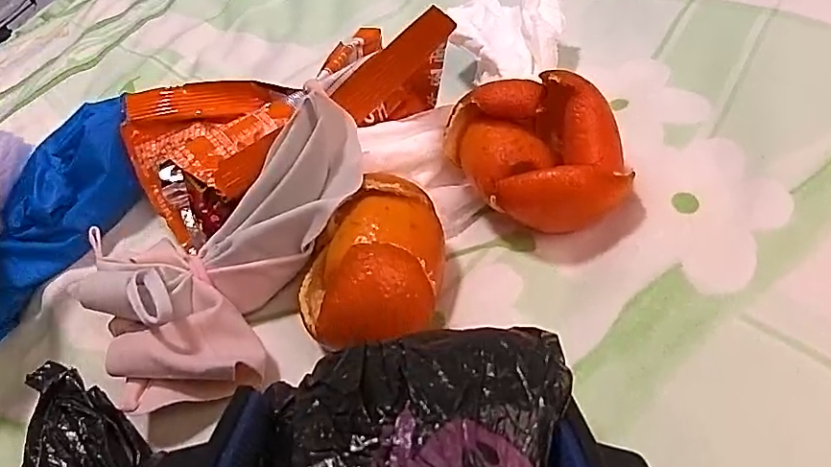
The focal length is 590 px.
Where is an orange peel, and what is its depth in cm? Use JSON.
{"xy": [539, 148], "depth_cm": 18.4}
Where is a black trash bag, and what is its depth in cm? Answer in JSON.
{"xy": [406, 459], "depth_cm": 9.1}
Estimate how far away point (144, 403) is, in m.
0.167
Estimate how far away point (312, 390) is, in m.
0.109
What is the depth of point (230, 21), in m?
0.411
